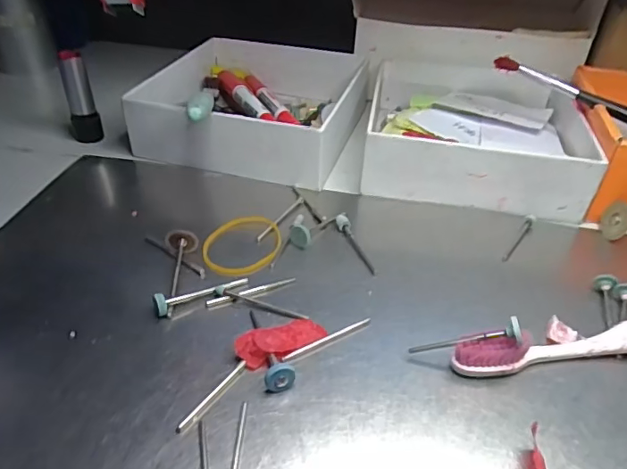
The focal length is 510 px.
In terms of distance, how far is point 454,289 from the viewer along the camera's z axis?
29.8 cm

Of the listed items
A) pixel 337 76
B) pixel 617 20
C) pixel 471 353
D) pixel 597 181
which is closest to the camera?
pixel 471 353

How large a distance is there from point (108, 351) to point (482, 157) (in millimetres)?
213

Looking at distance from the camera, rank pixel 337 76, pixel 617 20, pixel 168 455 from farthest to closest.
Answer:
pixel 337 76
pixel 617 20
pixel 168 455

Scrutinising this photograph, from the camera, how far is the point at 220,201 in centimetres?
33.7

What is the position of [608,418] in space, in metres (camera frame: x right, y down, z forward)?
(0.111, 0.069, 0.191)

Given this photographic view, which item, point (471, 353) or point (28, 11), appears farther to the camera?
point (28, 11)

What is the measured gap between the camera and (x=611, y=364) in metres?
0.211

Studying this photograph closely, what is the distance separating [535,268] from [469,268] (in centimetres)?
3.9

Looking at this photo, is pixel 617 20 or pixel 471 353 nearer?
pixel 471 353

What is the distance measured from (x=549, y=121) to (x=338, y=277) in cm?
21.7

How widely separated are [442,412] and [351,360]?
0.132 ft

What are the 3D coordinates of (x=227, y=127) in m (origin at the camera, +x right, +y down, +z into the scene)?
(-0.051, -0.064, 0.304)

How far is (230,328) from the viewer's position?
0.220 metres

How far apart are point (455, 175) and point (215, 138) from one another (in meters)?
0.145

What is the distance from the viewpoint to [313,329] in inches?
8.56

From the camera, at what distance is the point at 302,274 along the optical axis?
0.823 feet

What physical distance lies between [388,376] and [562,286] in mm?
157

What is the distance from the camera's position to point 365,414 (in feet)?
0.616

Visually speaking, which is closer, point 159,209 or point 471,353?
point 471,353

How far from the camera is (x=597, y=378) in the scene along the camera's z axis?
0.204 meters

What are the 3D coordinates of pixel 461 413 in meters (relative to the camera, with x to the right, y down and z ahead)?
(0.055, 0.067, 0.189)

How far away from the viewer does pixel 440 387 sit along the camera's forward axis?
19.8 cm
